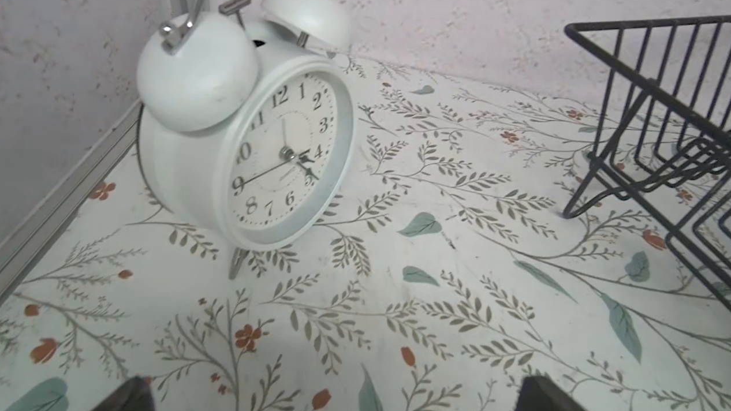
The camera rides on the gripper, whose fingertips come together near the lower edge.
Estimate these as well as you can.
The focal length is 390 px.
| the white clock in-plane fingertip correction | Left 3.6 cm, then up 3.9 cm. |
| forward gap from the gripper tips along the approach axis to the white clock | 9.4 cm. |
